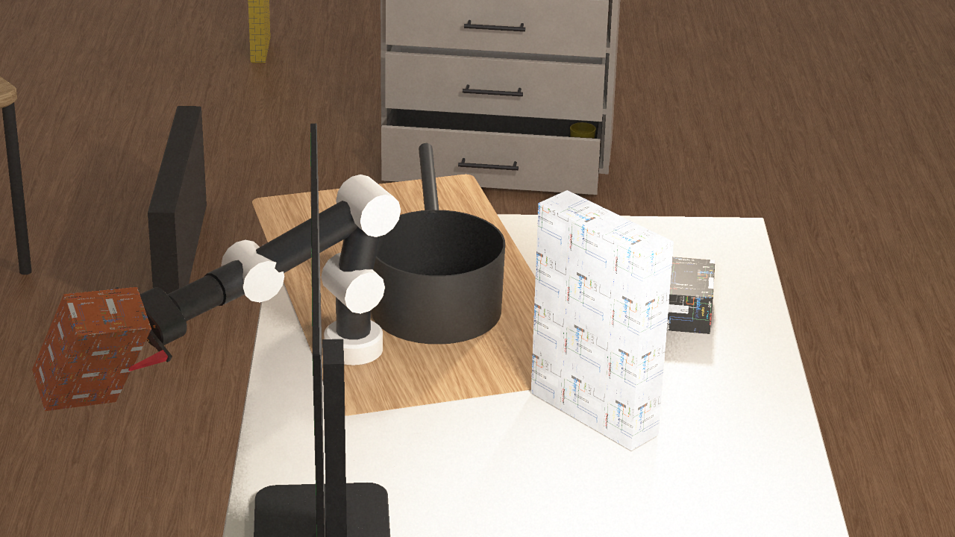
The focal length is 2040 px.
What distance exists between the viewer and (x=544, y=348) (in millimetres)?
2785

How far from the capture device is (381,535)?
2541 millimetres

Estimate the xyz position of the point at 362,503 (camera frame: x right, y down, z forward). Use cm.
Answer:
(-14.7, 29.9, 259.8)

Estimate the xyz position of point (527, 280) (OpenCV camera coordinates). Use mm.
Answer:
(76, 18, 3111)

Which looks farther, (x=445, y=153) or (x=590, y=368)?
(x=445, y=153)

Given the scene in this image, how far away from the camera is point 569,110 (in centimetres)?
502.2

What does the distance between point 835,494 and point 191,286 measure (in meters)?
0.90

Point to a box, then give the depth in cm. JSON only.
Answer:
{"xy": [600, 318], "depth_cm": 267.7}

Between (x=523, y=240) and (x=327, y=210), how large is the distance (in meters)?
0.49

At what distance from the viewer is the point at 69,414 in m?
4.20

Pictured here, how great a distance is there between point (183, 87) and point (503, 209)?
3.610 ft

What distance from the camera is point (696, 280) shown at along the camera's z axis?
9.843 feet

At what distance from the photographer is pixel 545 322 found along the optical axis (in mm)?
2764

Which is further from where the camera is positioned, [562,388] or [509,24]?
[509,24]

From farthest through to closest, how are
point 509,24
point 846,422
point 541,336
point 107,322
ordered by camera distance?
point 509,24 > point 846,422 > point 541,336 > point 107,322

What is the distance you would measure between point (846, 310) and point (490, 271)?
1887 mm

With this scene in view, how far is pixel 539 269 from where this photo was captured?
2735 millimetres

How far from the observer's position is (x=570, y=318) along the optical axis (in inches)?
107.18
